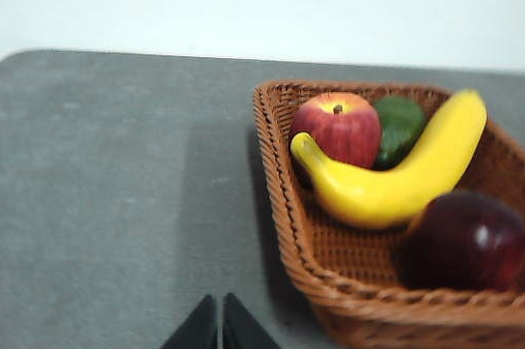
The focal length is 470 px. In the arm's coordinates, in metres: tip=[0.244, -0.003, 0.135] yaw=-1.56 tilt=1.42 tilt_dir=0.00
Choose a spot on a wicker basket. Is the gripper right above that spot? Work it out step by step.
Wicker basket: pixel (379, 308)
Spot straight below the gripper: below the picture
Error right in the picture ≈ 0.073 m
Error up in the picture ≈ 0.063 m
Picture right, in the arm's axes = (cos(yaw), sin(yaw)) = (cos(-1.56), sin(-1.56)) = (0.011, -1.000)
Picture up, in the arm's axes = (-sin(yaw), cos(yaw)) = (1.000, 0.011)
Move = error right × picture right + error up × picture up = 0.073 × (0.011, -1.000) + 0.063 × (1.000, 0.011) = (0.064, -0.072) m
New position = tip + move = (0.244, -0.003) + (0.064, -0.072) = (0.308, -0.075) m
Length of the move = √(0.064² + (-0.072)²) = 0.096 m
Lined up (within 0.02 m)? 0.096 ≥ 0.02, so no
